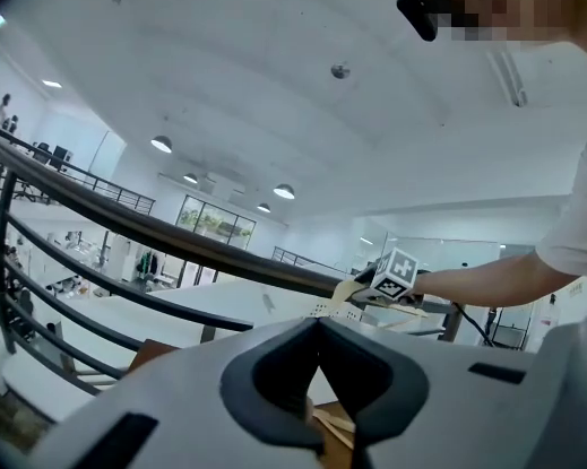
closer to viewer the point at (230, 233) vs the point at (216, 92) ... the point at (216, 92)
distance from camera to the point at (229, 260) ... 48 centimetres
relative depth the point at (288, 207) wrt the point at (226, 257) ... 610 centimetres
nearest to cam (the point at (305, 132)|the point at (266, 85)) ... the point at (266, 85)
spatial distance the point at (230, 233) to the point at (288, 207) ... 241 centimetres
